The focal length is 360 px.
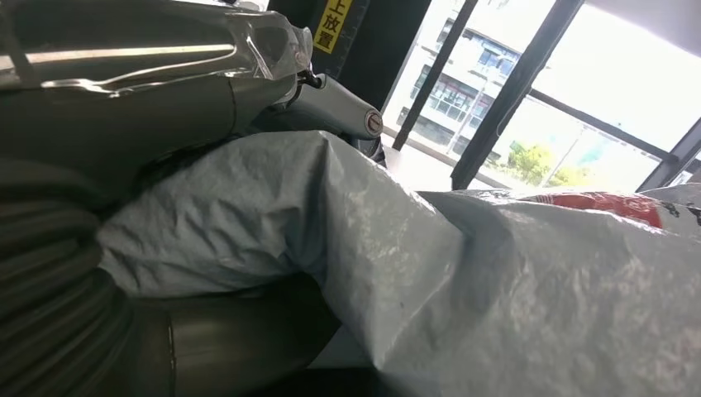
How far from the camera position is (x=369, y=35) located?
326mm

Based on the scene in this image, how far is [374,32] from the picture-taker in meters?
0.32
